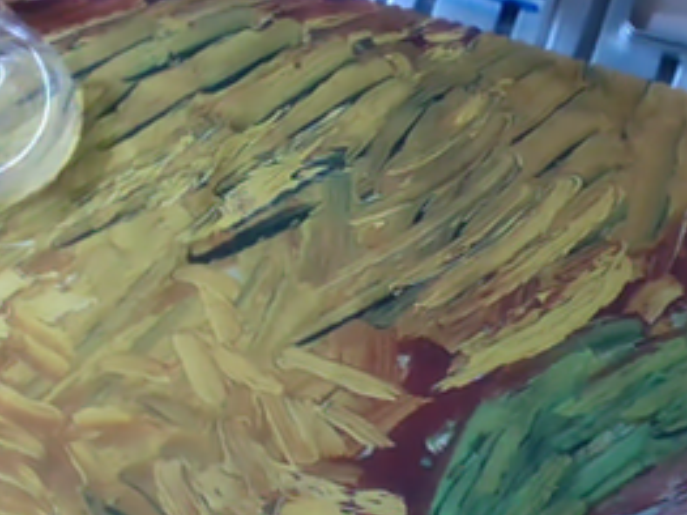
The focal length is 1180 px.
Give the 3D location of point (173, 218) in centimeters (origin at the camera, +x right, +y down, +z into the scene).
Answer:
(-7.9, -1.8, 55.1)

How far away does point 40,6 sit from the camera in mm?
564

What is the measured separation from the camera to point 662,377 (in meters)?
0.526

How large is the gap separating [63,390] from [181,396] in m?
0.054

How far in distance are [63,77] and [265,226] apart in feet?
0.378

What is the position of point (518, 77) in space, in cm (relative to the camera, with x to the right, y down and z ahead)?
(8.2, -8.4, 54.6)

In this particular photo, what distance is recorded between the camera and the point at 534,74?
546 millimetres

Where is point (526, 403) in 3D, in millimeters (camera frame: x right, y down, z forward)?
(82, 66, 529)

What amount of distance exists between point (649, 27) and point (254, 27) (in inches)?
7.22

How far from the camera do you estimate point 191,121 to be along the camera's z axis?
0.555 meters

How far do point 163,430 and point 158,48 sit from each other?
178 mm

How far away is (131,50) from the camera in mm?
562

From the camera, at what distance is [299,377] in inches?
21.18

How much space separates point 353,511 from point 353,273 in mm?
107

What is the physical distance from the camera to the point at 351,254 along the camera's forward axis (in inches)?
21.35

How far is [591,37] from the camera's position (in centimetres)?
54.8

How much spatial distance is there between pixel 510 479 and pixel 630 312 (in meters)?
0.093

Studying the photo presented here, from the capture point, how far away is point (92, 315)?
548 mm
